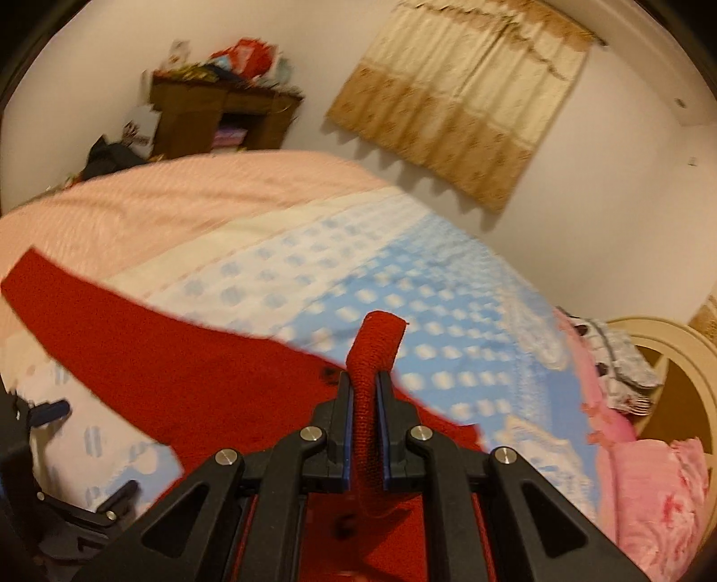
Of point (420, 533) and point (488, 113), which one is farther from the camera?
point (488, 113)
How far off is point (248, 392) from whoever took this picture?
about 9.6 in
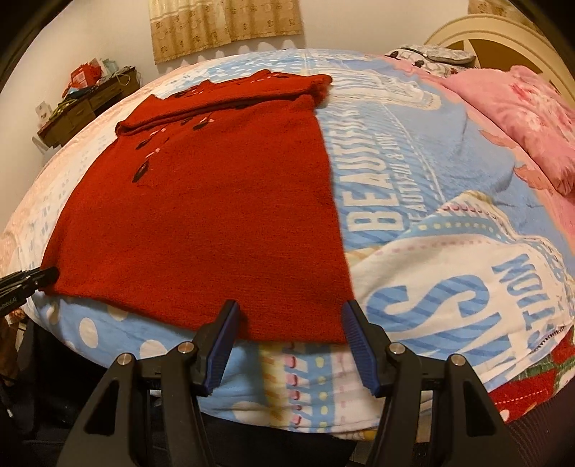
Of point (404, 194) and point (439, 333), which one is farther from the camera?
point (404, 194)
How far off is point (255, 426) from whoever took this picture?
about 4.5 in
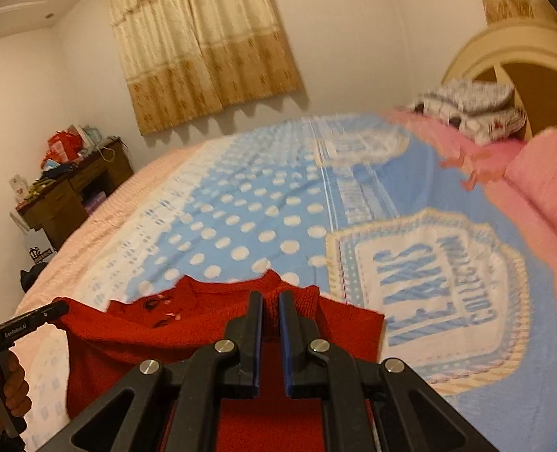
Of point (165, 102) and point (80, 282), which one is farther from the camera?
point (165, 102)
How far off is point (457, 353) from whoever took this picture?
about 7.4 in
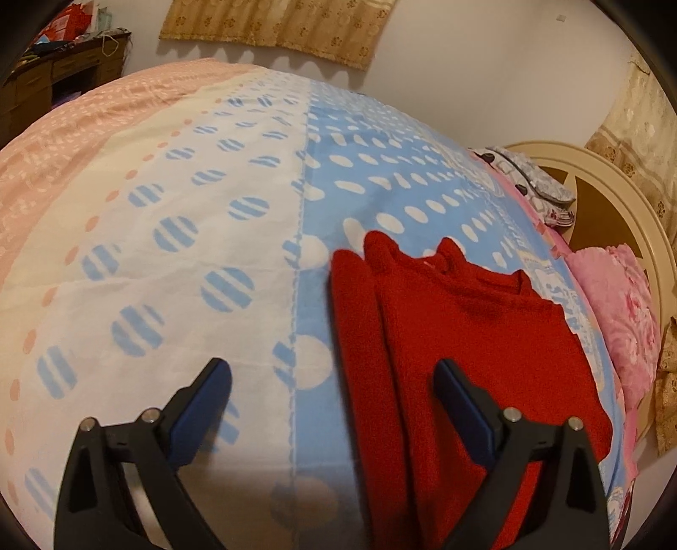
Of point (520, 173) and point (240, 428), which one is farther from the camera?
point (520, 173)
How far off is point (470, 195) from whoever took this picture?
about 16.5 in
